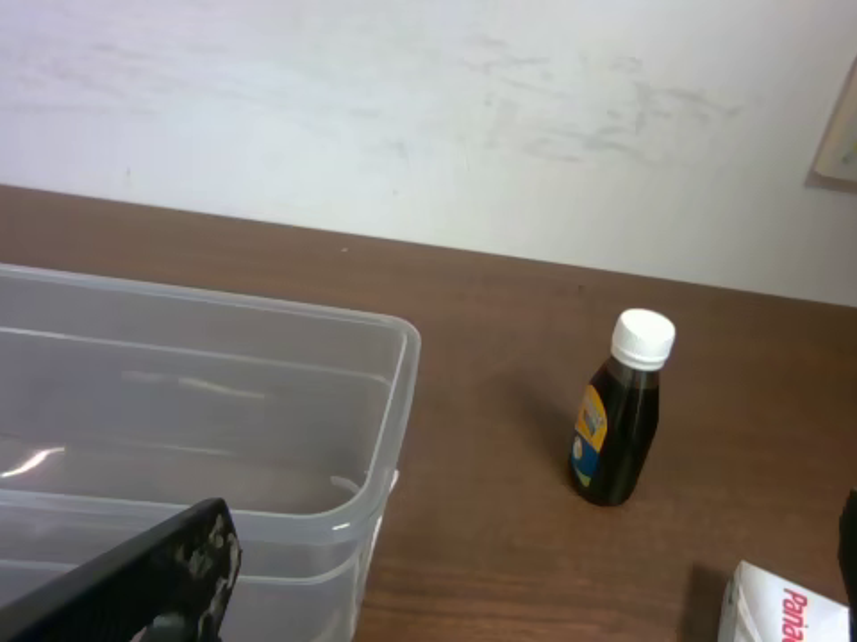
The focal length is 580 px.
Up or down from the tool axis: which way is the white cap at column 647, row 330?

down

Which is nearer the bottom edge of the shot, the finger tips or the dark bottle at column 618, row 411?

the finger tips

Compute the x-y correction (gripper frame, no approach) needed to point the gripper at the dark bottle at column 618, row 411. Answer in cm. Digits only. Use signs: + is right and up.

(+5.3, -10.2)

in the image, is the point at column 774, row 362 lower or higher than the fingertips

higher

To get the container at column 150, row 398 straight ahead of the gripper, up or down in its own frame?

down

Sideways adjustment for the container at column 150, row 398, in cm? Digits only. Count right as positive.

-19.0

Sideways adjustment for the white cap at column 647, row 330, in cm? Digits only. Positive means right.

+6.5

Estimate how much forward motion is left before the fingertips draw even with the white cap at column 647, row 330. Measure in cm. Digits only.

19.4

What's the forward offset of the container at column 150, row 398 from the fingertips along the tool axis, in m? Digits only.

0.179

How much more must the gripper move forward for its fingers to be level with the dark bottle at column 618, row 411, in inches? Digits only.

7.4

